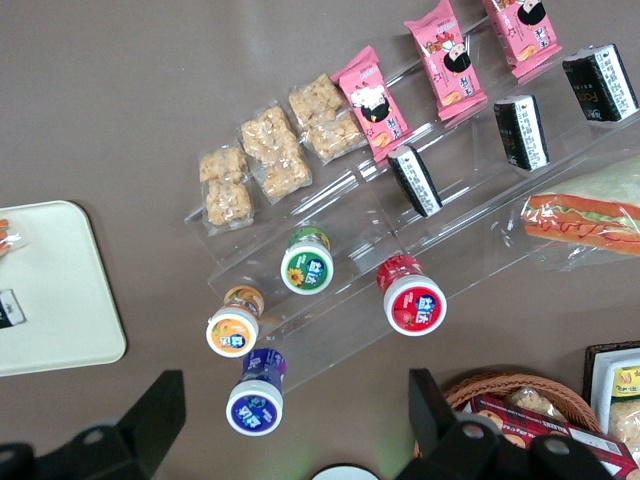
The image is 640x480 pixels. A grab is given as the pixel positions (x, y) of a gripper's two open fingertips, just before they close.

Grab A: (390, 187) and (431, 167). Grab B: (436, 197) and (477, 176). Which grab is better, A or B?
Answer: A

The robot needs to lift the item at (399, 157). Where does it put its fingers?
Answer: [[391, 190], [433, 168]]

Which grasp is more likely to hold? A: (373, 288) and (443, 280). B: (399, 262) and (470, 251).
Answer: A

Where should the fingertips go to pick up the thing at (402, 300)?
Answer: [[374, 311], [445, 278]]

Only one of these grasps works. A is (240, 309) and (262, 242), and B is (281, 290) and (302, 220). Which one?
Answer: B

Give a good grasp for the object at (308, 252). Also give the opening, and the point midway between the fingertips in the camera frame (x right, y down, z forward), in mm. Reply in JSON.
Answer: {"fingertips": [[274, 256], [341, 265]], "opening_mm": 75, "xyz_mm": [-18, 23, 432]}

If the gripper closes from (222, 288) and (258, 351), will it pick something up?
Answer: Yes

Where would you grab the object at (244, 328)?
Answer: [[204, 308], [266, 334]]

